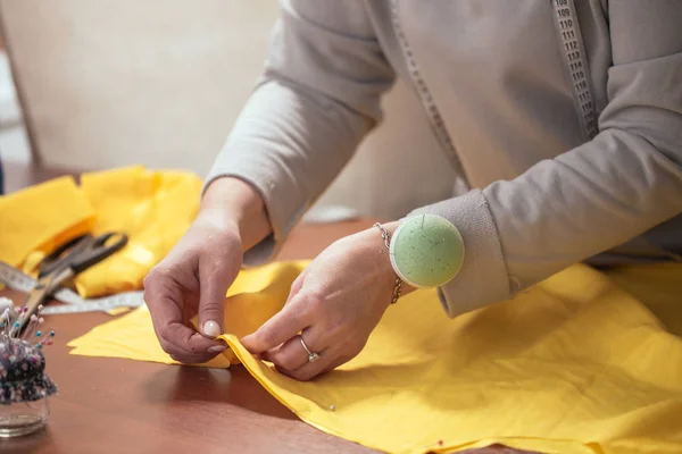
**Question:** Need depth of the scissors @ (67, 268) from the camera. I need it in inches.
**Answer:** Approximately 48 in

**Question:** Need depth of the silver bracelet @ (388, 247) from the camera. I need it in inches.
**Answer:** Approximately 39 in

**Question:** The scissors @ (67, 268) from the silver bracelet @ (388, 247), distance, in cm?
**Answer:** Approximately 38 cm

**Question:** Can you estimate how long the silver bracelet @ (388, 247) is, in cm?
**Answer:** Approximately 6 cm

